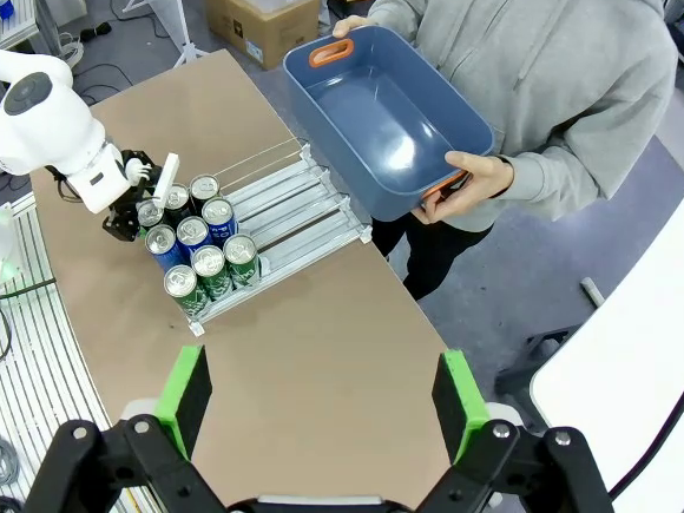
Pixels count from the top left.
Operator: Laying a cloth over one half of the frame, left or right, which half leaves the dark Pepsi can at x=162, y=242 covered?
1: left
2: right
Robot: 1
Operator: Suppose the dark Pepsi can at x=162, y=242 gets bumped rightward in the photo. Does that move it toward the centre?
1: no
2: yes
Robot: 2
